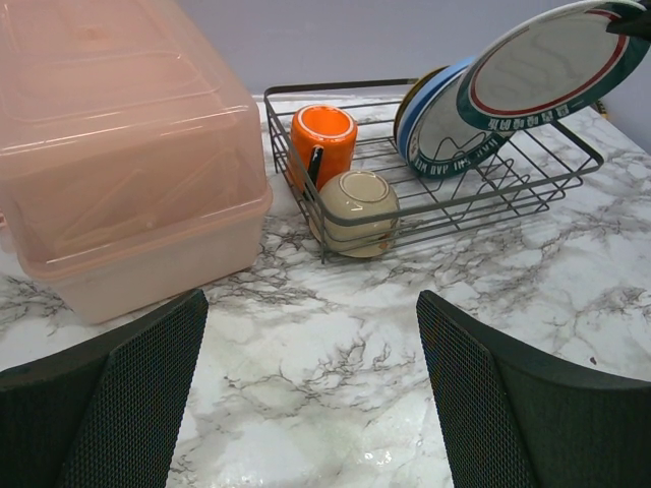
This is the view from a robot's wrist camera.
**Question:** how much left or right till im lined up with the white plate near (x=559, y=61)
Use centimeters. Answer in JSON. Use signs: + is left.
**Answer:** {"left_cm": -25}

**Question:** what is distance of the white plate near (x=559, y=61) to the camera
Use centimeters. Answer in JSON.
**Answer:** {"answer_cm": 42}

